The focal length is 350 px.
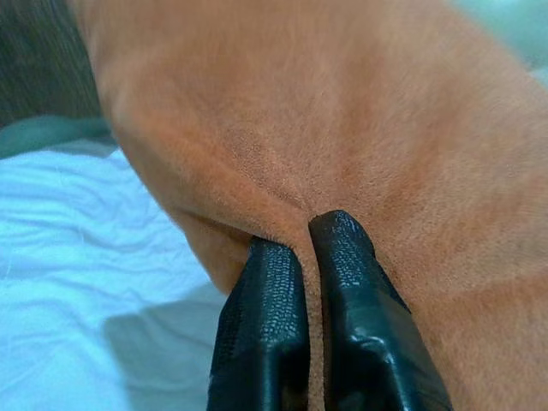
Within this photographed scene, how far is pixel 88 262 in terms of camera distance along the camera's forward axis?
526 mm

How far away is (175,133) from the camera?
99mm

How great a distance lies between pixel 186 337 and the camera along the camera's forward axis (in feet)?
1.37

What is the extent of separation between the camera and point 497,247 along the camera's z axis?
3.72 inches

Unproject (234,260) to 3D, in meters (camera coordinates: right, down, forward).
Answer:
(-0.012, 0.015, 0.094)

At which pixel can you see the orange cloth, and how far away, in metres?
(343,111), 0.112 metres

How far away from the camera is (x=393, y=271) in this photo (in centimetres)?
9.2

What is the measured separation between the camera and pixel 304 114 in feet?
0.36

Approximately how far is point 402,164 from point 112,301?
464 mm

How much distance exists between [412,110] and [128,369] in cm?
40.3

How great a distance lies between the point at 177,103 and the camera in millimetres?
108

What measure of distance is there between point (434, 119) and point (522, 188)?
0.03 m

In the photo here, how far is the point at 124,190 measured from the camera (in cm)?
69.0

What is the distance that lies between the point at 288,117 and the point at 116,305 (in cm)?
44.3

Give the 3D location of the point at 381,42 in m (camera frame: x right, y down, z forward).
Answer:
(0.038, -0.060, 0.126)

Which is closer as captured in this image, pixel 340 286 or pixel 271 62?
pixel 340 286

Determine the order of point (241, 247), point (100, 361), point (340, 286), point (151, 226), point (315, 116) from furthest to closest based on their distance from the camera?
1. point (151, 226)
2. point (100, 361)
3. point (315, 116)
4. point (241, 247)
5. point (340, 286)

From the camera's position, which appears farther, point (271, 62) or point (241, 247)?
point (271, 62)
